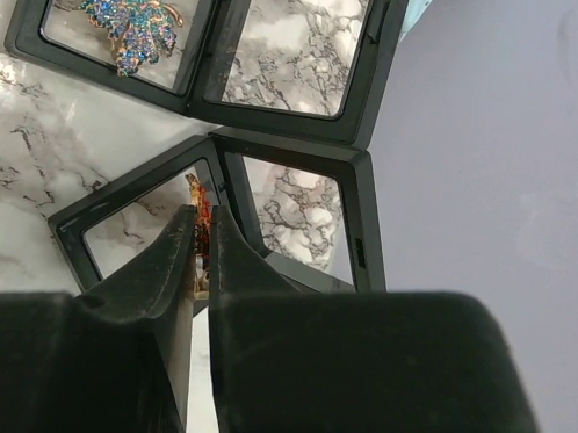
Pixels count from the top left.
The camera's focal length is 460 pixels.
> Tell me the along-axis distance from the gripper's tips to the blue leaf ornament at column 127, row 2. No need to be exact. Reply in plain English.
Along the tool axis, the blue leaf ornament at column 127, row 2 sits beyond the tool tip by 5 centimeters.
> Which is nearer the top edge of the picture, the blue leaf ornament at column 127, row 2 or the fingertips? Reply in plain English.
The blue leaf ornament at column 127, row 2 is closer to the top edge than the fingertips.
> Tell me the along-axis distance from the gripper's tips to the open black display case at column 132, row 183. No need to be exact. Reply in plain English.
Along the tool axis, the open black display case at column 132, row 183 sits beyond the tool tip by 2 centimeters.
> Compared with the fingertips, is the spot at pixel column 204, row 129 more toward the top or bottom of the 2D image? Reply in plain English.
The spot at pixel column 204, row 129 is nearer the top of the 2D image than the fingertips.
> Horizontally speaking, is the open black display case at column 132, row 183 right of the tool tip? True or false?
false
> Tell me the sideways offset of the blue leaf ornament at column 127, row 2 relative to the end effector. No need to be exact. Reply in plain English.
The side-to-side move that centers the gripper on the blue leaf ornament at column 127, row 2 is 2 centimeters left.
